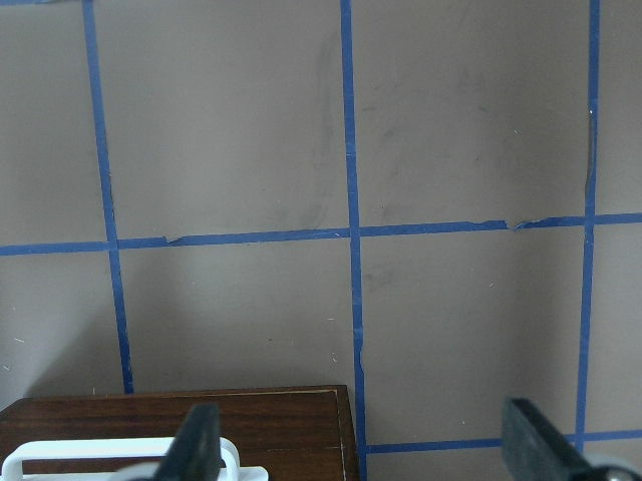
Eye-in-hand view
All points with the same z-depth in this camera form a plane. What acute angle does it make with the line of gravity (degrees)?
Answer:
81 degrees
